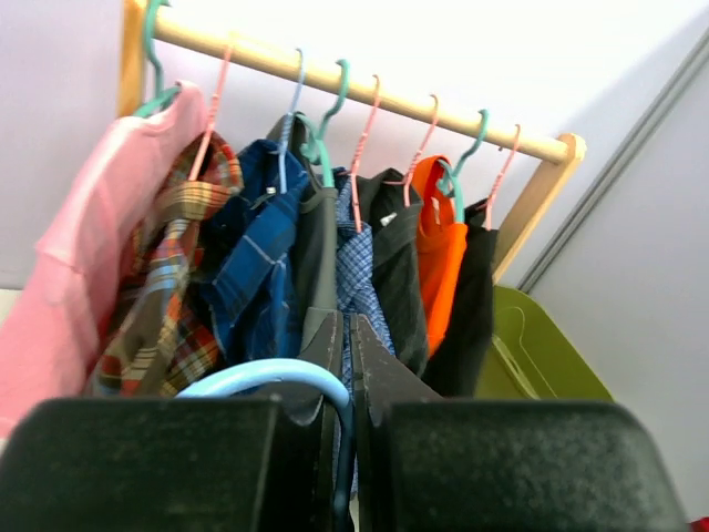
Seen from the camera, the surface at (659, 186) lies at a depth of 87cm.
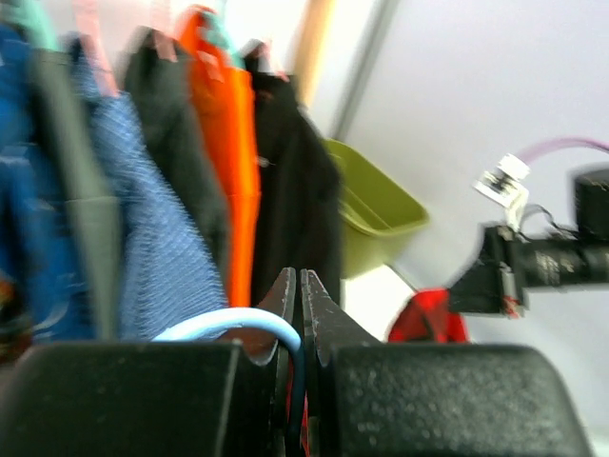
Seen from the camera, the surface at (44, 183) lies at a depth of 29cm.
